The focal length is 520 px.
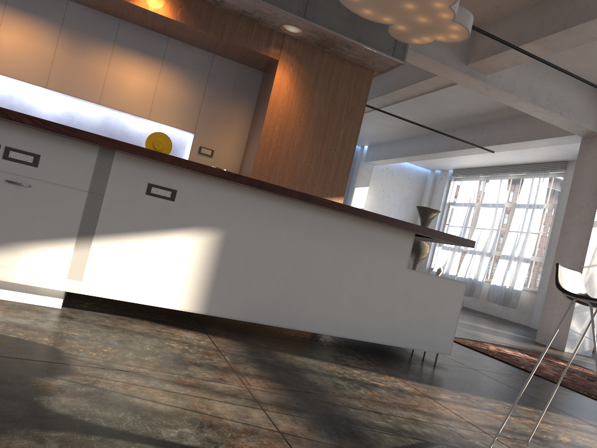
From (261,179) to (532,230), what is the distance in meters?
9.26

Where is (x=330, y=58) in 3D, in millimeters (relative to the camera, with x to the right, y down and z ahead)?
(103, -1890, 5525)

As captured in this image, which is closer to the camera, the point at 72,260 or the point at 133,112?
the point at 72,260

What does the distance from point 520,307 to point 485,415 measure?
10624 mm

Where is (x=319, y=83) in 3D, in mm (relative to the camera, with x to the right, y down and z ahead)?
(-9, -1620, 5500)

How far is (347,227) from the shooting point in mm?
3413

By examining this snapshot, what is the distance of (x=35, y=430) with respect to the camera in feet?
4.57

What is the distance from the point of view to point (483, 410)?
9.29ft

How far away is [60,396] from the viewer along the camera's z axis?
1657mm

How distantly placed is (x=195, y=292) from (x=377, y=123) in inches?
410

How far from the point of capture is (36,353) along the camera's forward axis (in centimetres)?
201

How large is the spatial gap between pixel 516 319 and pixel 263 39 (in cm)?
992

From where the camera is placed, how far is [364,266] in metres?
3.48

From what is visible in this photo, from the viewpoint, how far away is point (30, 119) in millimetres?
2565

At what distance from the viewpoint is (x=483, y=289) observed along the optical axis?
45.4ft

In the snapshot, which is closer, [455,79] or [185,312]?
[185,312]

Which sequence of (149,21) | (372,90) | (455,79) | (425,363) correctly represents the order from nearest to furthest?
1. (425,363)
2. (149,21)
3. (455,79)
4. (372,90)

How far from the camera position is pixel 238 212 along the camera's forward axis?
123 inches

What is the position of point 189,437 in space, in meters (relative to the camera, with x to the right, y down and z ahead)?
(-0.40, 0.62, 1.58)

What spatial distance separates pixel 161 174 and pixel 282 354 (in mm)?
1249

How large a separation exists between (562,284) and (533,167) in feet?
38.5

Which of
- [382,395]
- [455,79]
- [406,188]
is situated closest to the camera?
[382,395]

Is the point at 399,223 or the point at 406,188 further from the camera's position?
the point at 406,188
